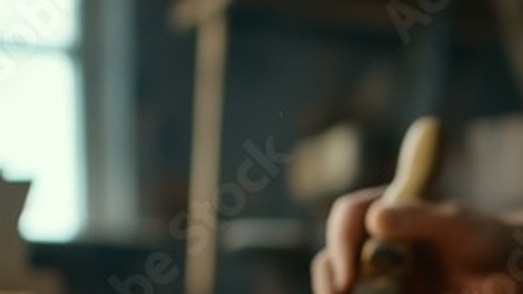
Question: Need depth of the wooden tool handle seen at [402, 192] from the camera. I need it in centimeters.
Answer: 108.2

